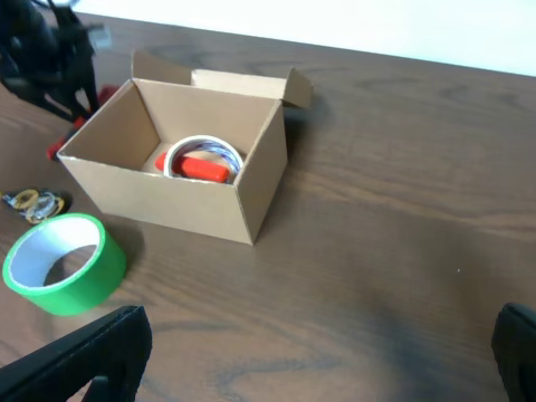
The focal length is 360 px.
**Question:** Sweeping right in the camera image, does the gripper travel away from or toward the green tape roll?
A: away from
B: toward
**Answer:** A

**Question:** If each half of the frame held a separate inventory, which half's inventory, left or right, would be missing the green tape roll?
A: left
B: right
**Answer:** B

